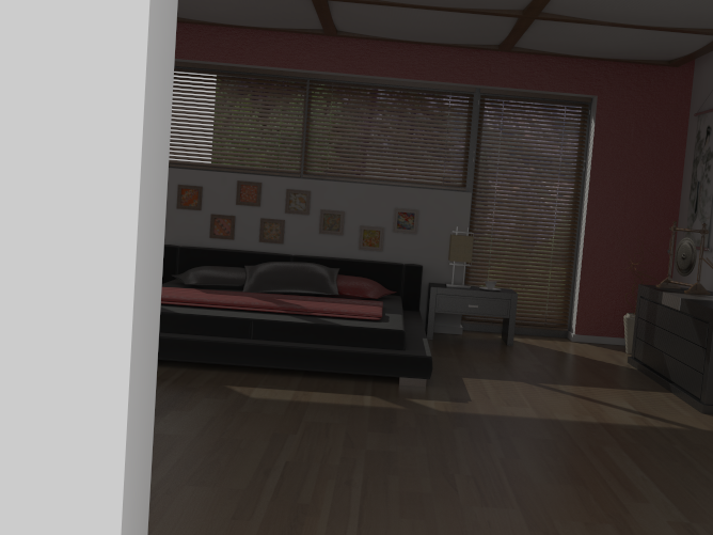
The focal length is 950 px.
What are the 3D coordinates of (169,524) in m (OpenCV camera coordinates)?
(-0.59, 0.82, 3.03)

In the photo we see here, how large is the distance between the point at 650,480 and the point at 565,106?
4888 mm

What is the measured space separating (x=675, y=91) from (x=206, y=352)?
15.4 ft

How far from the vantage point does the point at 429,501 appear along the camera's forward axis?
135 inches

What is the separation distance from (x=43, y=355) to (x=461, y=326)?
6535mm

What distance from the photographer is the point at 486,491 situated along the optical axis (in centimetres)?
358

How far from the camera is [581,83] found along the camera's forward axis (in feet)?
25.9

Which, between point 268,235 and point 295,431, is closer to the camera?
point 295,431

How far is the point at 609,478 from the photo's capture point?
3857 millimetres

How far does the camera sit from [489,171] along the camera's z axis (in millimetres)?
8158

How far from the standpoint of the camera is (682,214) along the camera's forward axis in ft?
25.7

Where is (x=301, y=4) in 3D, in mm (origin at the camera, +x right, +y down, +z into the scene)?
(-374, -1811, 6626)

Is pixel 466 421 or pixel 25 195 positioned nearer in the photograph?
pixel 25 195

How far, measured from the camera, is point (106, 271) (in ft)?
5.49

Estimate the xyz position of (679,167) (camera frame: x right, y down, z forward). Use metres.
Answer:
(2.75, -0.86, 7.91)

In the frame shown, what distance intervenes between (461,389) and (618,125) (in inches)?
135

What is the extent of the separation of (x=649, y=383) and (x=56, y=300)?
5.20 meters

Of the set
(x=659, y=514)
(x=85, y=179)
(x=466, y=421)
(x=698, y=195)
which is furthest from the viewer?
(x=698, y=195)

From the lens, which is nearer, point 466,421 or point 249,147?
point 466,421

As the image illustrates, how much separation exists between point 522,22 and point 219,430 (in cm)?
370

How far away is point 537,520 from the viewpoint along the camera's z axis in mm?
3273

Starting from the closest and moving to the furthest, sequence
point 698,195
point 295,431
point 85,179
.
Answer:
point 85,179
point 295,431
point 698,195

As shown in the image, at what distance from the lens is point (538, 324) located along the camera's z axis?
27.0 ft
